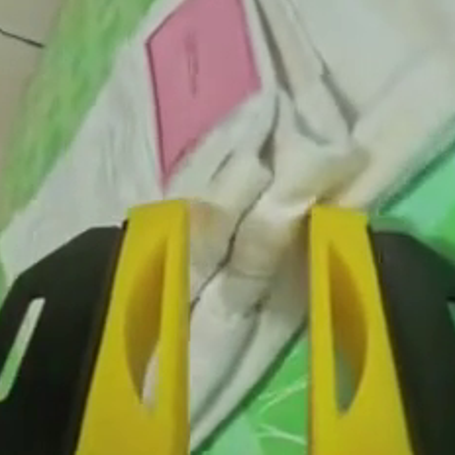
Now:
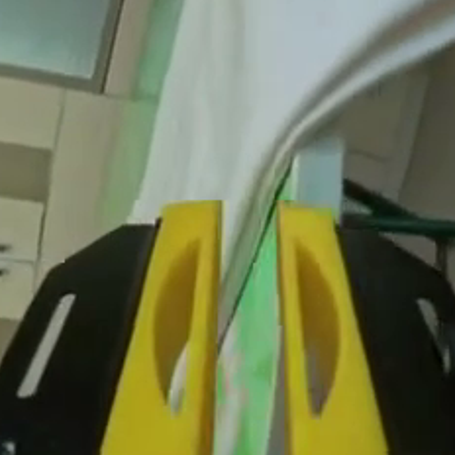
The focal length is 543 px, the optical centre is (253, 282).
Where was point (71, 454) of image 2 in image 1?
on the gripper
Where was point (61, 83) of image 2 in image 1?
out of view
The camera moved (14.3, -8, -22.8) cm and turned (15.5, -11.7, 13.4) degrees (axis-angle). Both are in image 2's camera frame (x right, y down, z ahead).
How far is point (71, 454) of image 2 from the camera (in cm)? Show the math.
Same point in image 1: it moves with the camera, so can't triangulate
Depth ≈ 7.2 cm
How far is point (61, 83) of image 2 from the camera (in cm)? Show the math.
Same point in image 1: out of view, so can't triangulate
Depth ≈ 132.9 cm
